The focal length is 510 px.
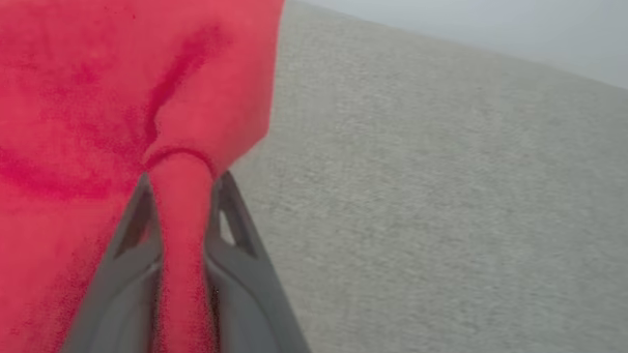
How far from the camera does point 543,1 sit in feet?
1.475

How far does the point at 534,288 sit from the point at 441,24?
12.11 inches

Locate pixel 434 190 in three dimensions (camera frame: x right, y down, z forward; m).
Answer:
(0.051, 0.006, 0.236)

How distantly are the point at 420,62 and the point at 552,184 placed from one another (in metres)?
0.097

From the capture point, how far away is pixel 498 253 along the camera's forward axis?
8.85 inches

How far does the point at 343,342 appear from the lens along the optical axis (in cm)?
17.7

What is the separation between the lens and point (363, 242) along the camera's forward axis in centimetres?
20.5

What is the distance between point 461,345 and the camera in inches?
7.54

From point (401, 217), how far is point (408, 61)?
0.121m

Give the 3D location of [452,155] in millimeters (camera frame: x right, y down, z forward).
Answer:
(63, -10, 255)

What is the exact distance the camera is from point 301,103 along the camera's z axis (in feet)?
0.815

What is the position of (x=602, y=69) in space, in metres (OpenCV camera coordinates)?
(0.243, -0.092, 0.490)

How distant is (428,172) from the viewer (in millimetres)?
243

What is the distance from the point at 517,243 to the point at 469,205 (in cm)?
2.4

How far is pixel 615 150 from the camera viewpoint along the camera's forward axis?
0.305m

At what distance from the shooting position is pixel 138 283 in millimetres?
73

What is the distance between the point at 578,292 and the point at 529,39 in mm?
306
